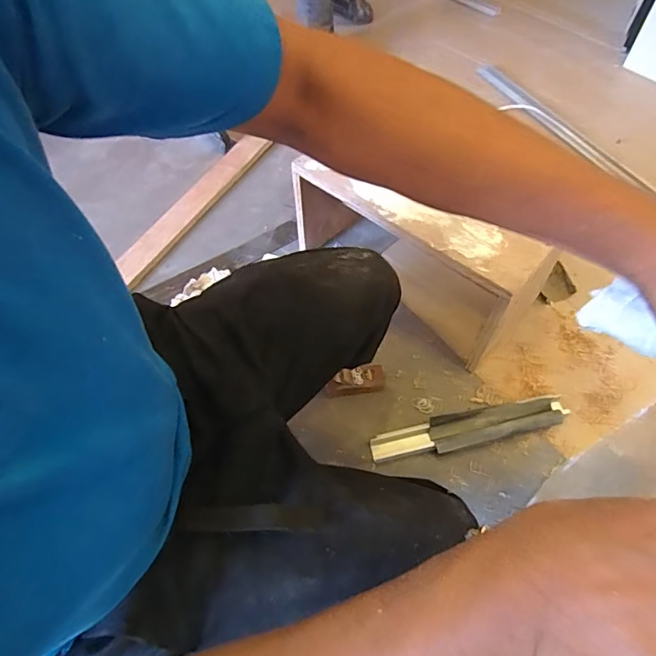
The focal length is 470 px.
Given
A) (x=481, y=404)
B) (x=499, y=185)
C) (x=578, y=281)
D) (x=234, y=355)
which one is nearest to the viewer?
(x=499, y=185)

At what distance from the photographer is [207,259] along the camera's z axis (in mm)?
1025

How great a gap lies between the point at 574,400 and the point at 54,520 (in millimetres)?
840

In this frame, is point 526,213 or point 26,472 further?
point 526,213

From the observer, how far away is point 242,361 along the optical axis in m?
0.547

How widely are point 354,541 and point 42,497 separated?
0.962ft

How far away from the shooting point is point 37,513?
0.240m

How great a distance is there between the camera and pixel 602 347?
0.905 m

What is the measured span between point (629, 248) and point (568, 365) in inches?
27.13

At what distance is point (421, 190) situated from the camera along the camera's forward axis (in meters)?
0.329

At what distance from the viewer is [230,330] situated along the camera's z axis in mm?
558

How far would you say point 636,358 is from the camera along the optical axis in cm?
88.9

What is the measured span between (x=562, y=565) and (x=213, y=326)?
431 mm

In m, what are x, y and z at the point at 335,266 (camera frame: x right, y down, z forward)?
(0.010, -0.080, 0.624)

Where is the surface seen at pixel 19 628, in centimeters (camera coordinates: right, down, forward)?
(-15.7, 15.3, 24.2)

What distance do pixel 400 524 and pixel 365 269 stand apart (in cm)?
32.3

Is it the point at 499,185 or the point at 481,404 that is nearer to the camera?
the point at 499,185

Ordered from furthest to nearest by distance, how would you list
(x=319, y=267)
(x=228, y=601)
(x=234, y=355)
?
(x=319, y=267) > (x=234, y=355) > (x=228, y=601)

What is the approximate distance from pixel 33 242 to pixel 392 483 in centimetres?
43.5

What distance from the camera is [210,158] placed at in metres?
1.191

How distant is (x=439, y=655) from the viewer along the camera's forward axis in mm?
216

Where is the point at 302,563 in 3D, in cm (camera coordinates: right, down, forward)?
(-2.3, 21.6, 43.6)

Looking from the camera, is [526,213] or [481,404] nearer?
[526,213]
